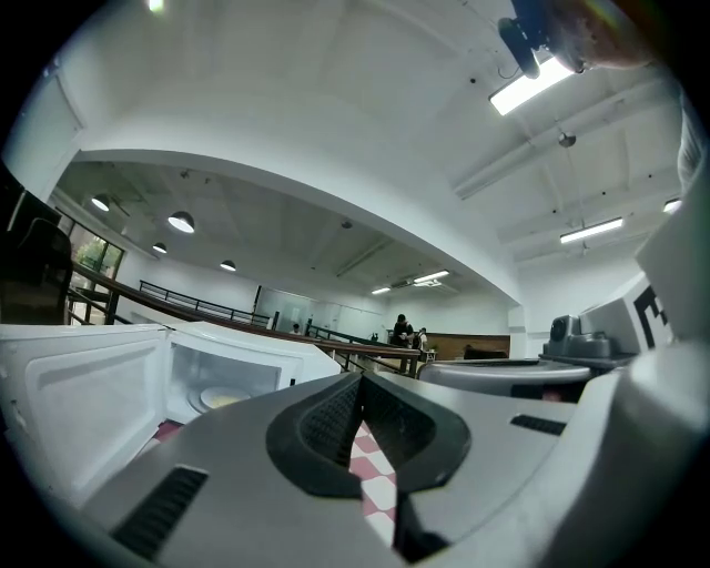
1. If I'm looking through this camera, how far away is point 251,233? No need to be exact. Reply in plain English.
The camera's distance to point 251,233 comes out to 4.1 metres.
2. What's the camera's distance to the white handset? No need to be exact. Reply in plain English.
The camera can't see the white handset from here.
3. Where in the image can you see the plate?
222,397
